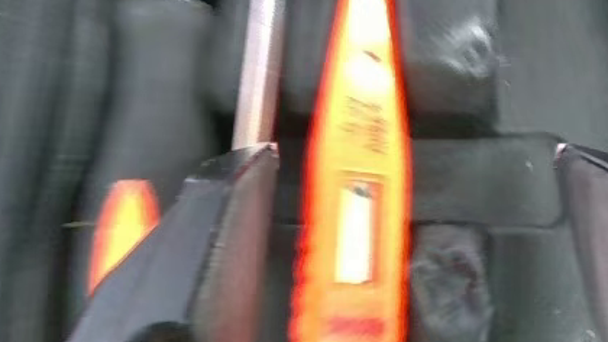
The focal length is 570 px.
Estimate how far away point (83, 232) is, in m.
0.105
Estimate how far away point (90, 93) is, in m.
0.113
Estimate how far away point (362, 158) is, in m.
0.100
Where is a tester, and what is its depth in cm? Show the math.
Position in the image: (355, 219)
Edge pixels: (304, 197), (410, 201)
Apparent span = √((410 - 304)² + (201 - 197)²) = 106 px
Real span ≈ 1.8 cm
Distance = focal length × real span / apparent span = 570 × 1.8 / 106 = 9.7 cm
